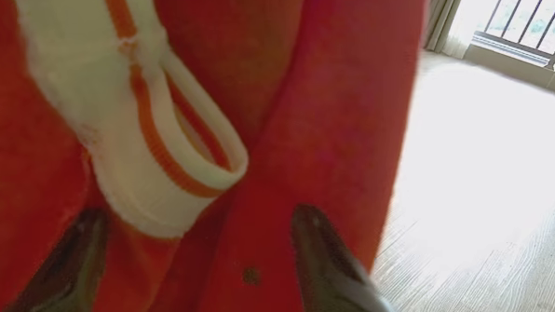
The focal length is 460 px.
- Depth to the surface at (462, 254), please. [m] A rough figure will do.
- Approximately 1.18 metres
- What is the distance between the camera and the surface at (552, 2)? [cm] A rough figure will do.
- Approximately 316 centimetres
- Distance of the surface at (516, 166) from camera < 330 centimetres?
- Yes
